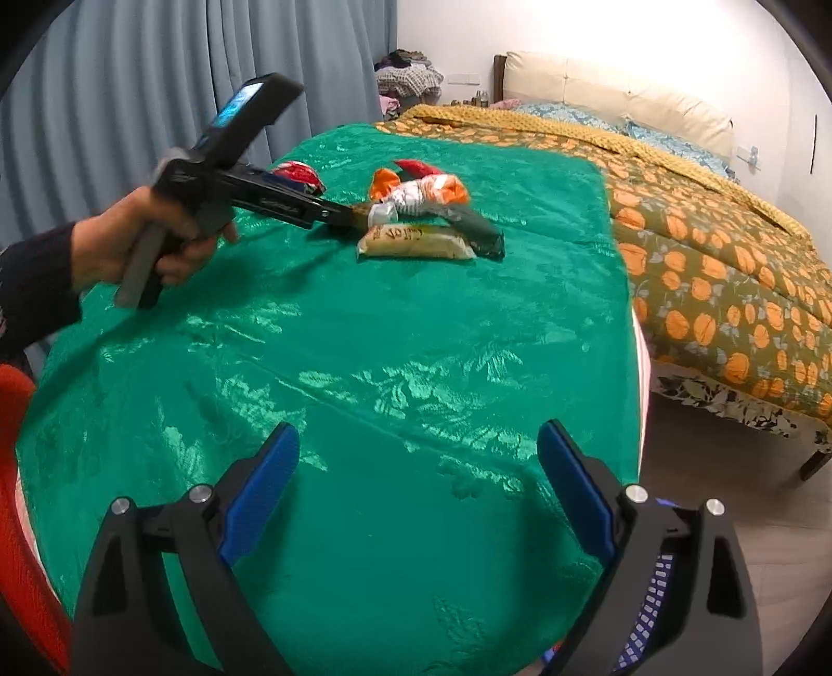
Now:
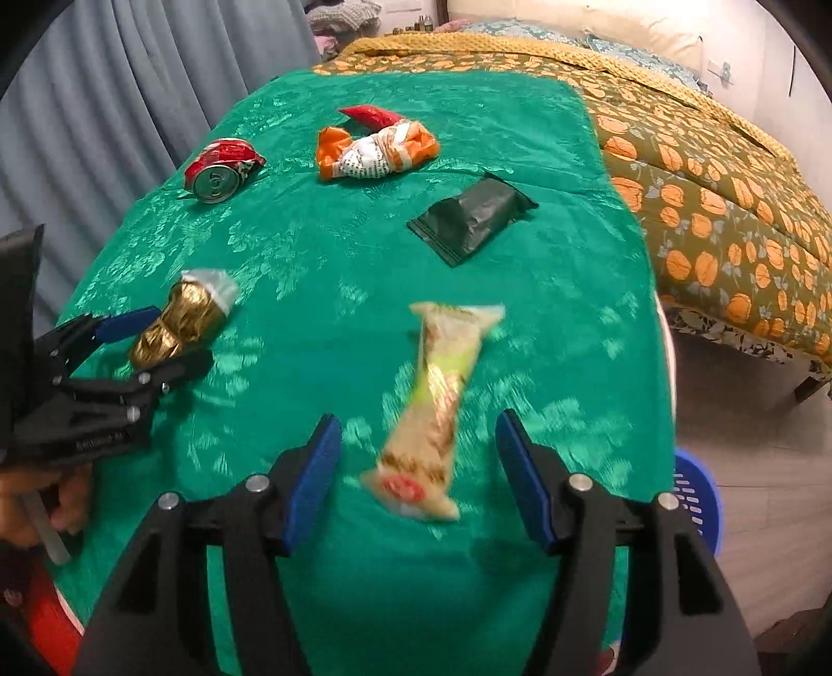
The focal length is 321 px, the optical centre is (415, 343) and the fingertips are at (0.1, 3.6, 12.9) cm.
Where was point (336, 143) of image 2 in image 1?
[387, 182]
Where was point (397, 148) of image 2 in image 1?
[434, 193]
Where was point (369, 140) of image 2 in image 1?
[413, 184]
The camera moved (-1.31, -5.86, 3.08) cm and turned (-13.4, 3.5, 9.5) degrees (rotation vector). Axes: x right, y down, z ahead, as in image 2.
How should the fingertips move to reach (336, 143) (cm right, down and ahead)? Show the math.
In image 1: (387, 182)
Lens distortion: too large to triangulate
Depth: about 23.8 cm
Right of the camera: about -7.0 cm
Down from the camera: about -17.7 cm
Offset = (right, down, depth) - fingertips = (-7.0, -17.7, 23.8) - (0.1, 3.6, 12.9) = (-7.1, -21.3, 10.9) cm
Between the fingers? no
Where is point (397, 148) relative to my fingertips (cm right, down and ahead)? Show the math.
In image 1: (434, 193)
Lens distortion: too large to triangulate
Depth: about 22.8 cm
Right of the camera: about -1.5 cm
Down from the camera: about -15.9 cm
Offset = (right, down, depth) - fingertips = (-1.5, -15.9, 22.8) - (0.1, 3.6, 12.9) = (-1.6, -19.5, 9.9) cm
Between the fingers? no
